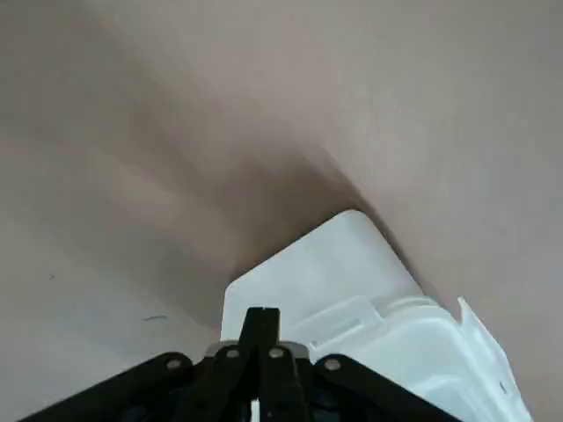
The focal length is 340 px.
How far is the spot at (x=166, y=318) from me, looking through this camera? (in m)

0.298m.

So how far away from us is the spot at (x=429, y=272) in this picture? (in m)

0.306m.

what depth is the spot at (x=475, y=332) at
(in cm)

18.5cm.

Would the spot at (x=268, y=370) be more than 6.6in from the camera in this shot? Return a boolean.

False

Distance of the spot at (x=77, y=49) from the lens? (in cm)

18.4cm.

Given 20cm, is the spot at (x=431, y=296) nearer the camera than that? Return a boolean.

False

